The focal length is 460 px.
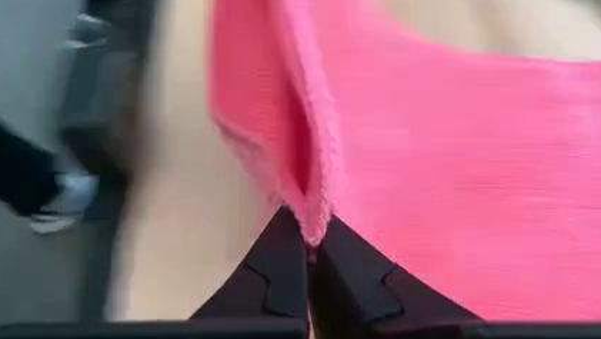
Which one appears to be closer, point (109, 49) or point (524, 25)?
point (109, 49)

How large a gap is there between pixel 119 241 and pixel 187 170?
1.83 inches

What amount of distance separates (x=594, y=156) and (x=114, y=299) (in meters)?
0.24

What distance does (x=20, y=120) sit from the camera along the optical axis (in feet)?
3.83

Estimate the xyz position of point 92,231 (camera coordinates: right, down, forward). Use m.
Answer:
(-0.098, 0.029, 0.214)

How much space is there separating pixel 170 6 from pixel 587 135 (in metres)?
0.25

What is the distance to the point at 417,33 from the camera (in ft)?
0.93

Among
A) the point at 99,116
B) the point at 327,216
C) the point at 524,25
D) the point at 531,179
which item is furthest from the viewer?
the point at 524,25

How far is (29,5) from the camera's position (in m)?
1.35

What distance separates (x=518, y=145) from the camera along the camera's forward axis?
0.789ft

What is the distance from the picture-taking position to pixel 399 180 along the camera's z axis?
0.23 metres

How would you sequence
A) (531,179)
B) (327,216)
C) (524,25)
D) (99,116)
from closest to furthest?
(327,216), (99,116), (531,179), (524,25)

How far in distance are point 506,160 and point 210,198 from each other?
0.15 meters

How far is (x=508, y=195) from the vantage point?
22.9cm

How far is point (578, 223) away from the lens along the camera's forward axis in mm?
226

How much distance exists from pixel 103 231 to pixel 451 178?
16.9 centimetres

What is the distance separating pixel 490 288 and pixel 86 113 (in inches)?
7.38

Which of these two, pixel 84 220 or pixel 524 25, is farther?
pixel 524 25

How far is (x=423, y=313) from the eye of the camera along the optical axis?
63 millimetres

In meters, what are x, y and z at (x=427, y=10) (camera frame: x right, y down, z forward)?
(0.080, -0.100, 0.292)

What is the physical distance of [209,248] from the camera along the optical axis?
0.21 meters

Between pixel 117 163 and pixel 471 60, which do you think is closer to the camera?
pixel 117 163

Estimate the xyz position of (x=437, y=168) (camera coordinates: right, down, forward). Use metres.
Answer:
(0.067, -0.001, 0.233)
